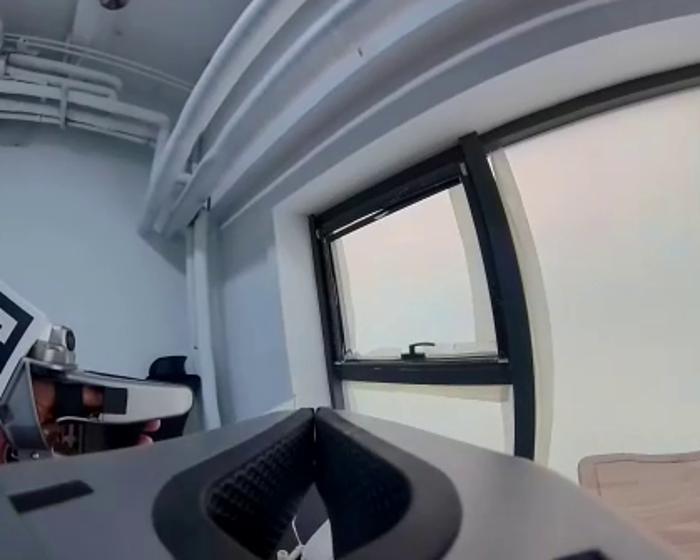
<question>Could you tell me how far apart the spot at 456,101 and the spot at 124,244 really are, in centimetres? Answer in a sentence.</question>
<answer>The distance separating the spot at 456,101 and the spot at 124,244 is roughly 212.3 centimetres.</answer>
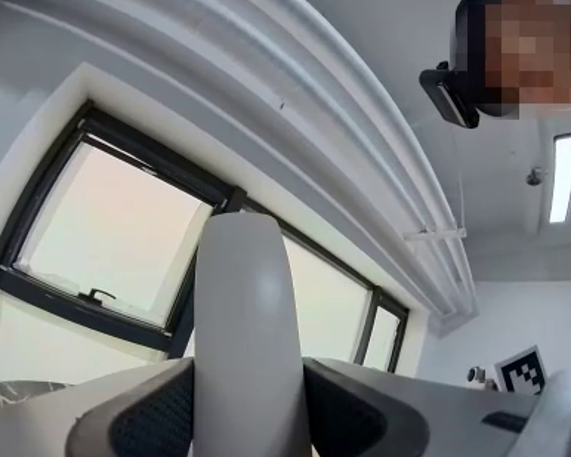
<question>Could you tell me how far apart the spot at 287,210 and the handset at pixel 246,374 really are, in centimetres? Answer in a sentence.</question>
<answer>The distance separating the spot at 287,210 and the handset at pixel 246,374 is roughly 122.3 centimetres.</answer>
